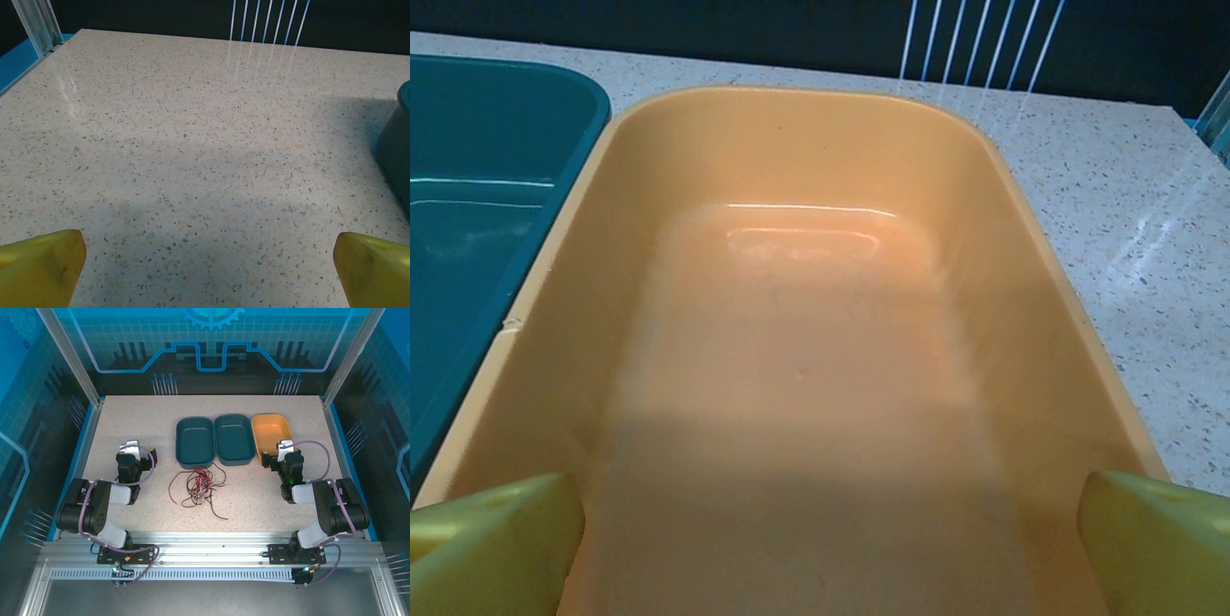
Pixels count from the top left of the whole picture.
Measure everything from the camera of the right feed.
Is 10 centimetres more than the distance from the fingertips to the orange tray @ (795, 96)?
no
